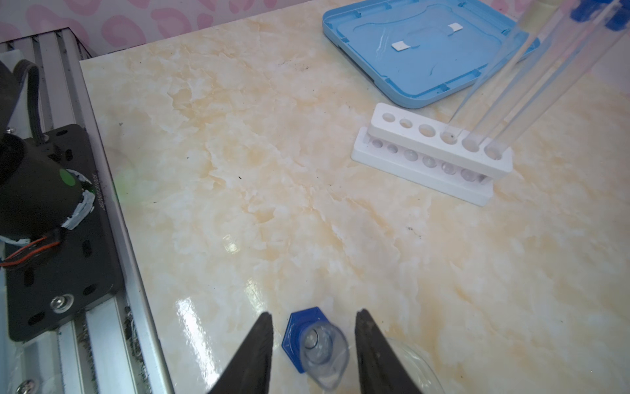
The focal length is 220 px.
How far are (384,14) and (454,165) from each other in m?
0.34

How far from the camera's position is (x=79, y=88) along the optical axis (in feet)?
0.95

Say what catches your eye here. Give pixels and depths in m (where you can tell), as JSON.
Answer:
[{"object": "tiny cylinder", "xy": [322, 352], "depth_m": 0.173}, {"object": "clear petri dish", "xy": [419, 365]}]

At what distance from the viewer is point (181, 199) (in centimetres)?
22.8

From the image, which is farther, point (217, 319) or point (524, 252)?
point (524, 252)

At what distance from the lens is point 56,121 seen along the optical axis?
0.26 m

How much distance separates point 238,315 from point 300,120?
21.8 cm

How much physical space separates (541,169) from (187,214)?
1.372 feet

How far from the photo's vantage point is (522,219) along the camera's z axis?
241 mm

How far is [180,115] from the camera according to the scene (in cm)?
28.0

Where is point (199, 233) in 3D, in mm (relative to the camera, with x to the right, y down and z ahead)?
(-110, 33, 213)

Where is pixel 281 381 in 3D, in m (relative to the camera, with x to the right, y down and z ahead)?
(-0.024, 0.130, 0.166)

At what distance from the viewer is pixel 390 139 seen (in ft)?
0.74

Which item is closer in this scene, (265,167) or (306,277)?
(306,277)

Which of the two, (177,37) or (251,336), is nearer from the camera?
(251,336)

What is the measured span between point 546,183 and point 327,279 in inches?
11.36

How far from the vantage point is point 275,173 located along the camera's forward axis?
0.25m

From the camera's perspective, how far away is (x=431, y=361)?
17.7 cm
